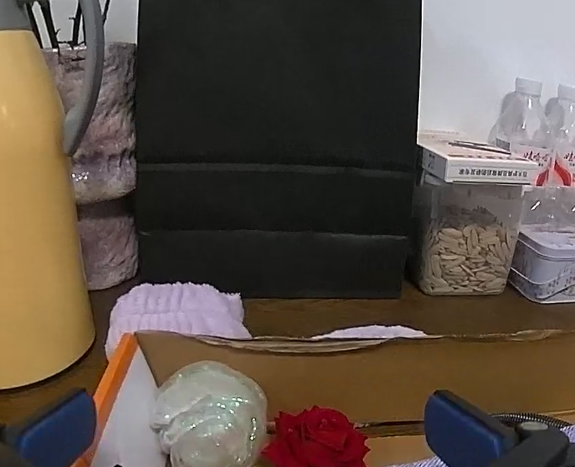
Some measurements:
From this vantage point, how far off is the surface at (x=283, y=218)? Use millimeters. approximately 463 mm
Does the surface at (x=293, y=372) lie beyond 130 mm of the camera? yes
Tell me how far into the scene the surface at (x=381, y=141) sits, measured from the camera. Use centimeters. approximately 44.2 cm
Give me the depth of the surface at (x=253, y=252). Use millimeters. approximately 470 mm
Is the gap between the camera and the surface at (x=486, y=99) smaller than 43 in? yes
